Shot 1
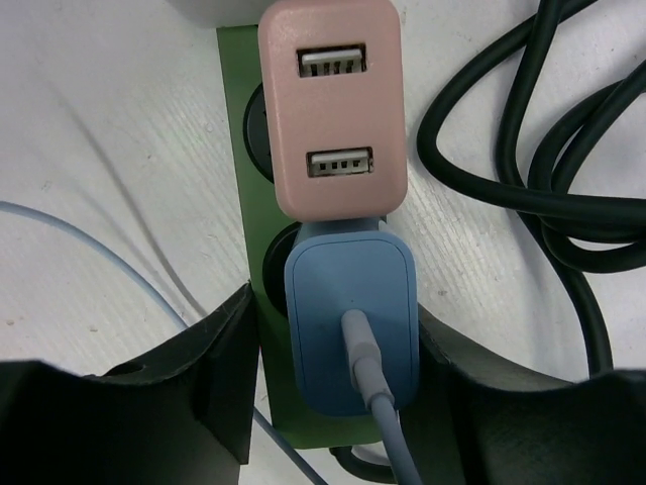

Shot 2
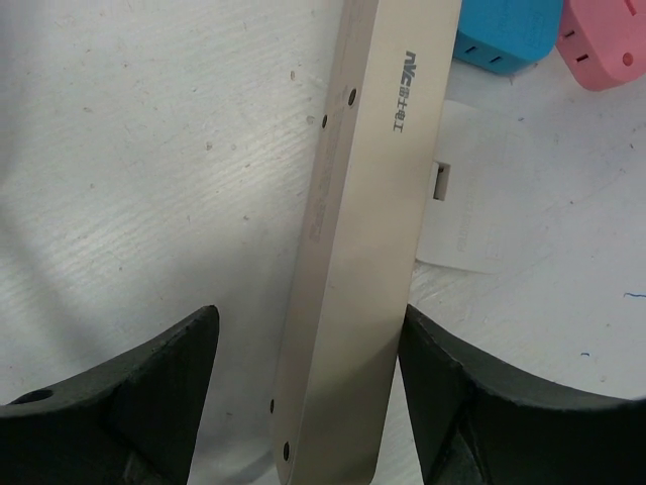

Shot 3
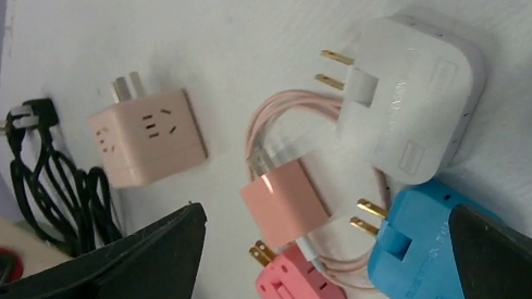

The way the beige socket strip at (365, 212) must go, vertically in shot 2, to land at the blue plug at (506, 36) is up.
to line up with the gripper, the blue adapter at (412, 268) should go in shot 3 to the left.
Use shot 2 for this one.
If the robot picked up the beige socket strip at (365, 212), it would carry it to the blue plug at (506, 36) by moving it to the right in the frame.
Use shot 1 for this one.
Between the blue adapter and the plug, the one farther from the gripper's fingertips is the plug.
